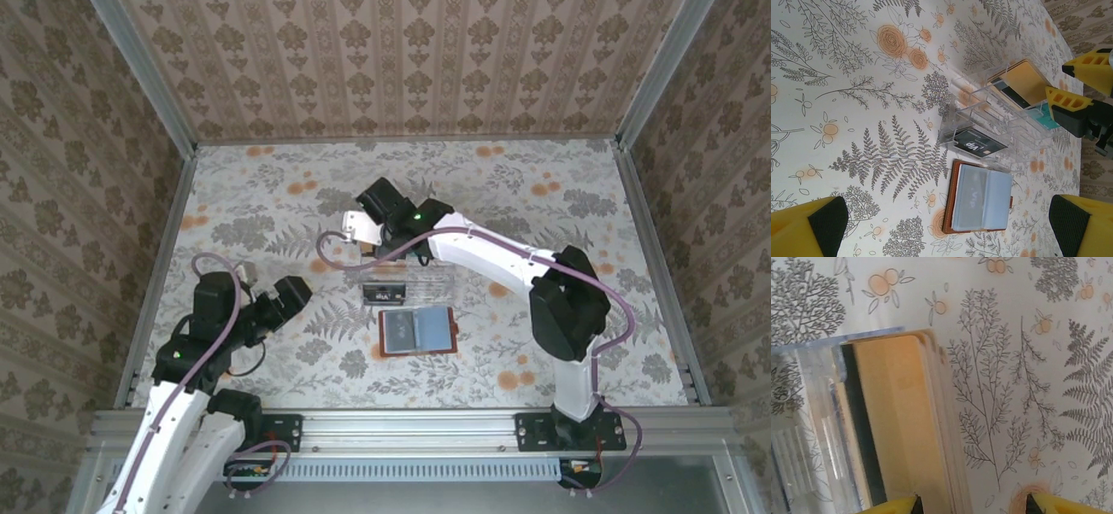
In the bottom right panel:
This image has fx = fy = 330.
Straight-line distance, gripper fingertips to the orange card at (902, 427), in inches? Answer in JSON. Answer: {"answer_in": 1.4}
